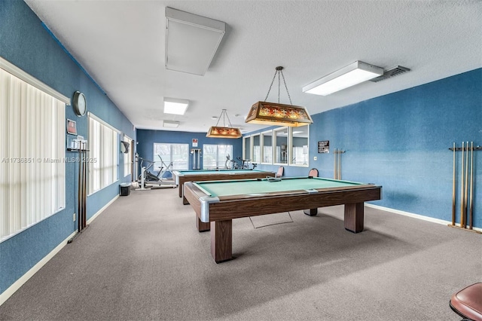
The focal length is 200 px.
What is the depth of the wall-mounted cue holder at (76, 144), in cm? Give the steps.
Edges: (67, 143), (88, 143)
Physical size: about 32.7 cm
Apparent size = 88 - 67 = 21 px
Depth = focal length * physical size / apparent size = 200 * 32.7 / 21 = 311.4 cm
